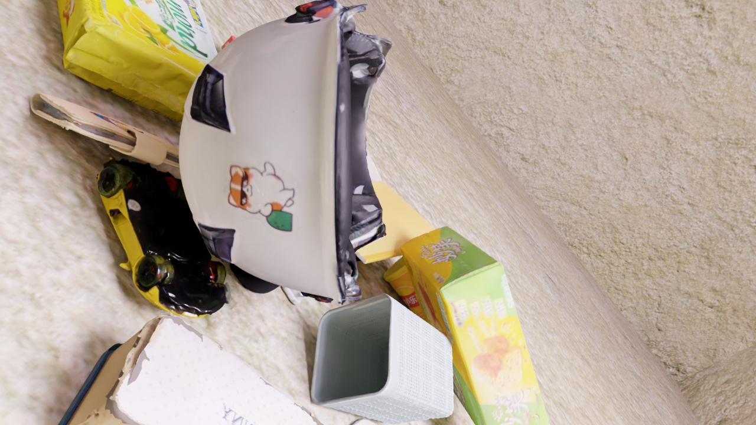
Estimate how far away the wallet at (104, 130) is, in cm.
44.5
